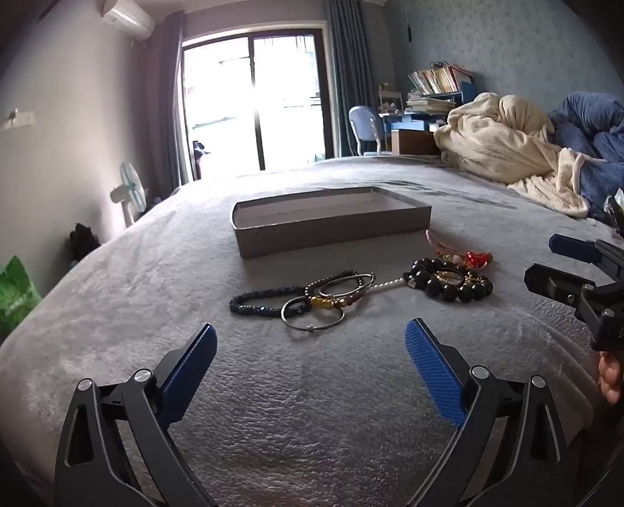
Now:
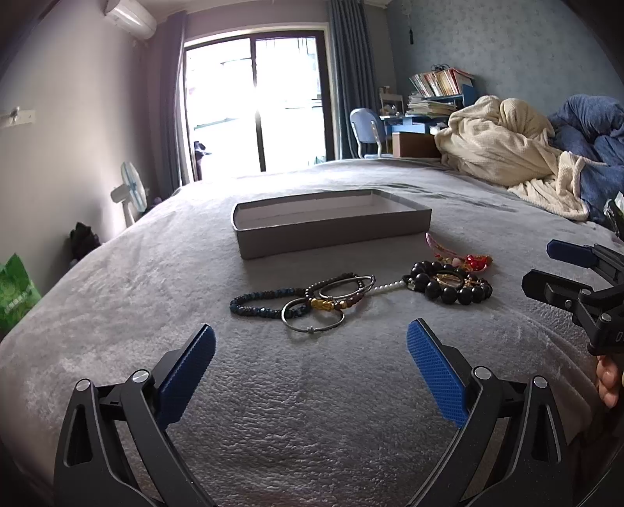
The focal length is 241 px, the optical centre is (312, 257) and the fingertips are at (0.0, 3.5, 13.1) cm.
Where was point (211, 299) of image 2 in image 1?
[212, 298]
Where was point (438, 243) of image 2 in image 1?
[438, 240]
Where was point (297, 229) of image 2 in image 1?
[297, 228]
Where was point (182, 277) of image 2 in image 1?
[182, 277]
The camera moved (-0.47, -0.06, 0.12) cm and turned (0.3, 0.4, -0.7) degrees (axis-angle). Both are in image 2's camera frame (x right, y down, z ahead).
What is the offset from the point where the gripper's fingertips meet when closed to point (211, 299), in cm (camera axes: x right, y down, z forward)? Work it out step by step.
Match in image 1: (212, 298)
Lens distortion: small
Without the rotation = (212, 298) rotated by (-0.3, -0.4, 0.7) degrees = (209, 298)
Shift in x = 209 - 211 = -2 px, too small to triangulate
Depth ≈ 20.9 cm
Right of the camera ≈ -9.4 cm
Down from the camera ≈ 3.9 cm
Offset = (right, down, depth) - fingertips = (-9.4, 3.9, 20.9) - (0.0, 3.5, 13.1) = (-9.4, 0.4, 7.8) cm
Would closing now pinch that exact spot? no
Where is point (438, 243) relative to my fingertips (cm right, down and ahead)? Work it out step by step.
Match in image 1: (438, 240)
Lens distortion: too large to triangulate
Depth ≈ 30.6 cm
Right of the camera ≈ 17.9 cm
Down from the camera ≈ -2.1 cm
Offset = (right, down, depth) - fingertips = (17.9, -2.1, 30.6) - (0.0, 3.5, 13.1) = (17.9, -5.6, 17.5) cm
Would closing now pinch that exact spot? no
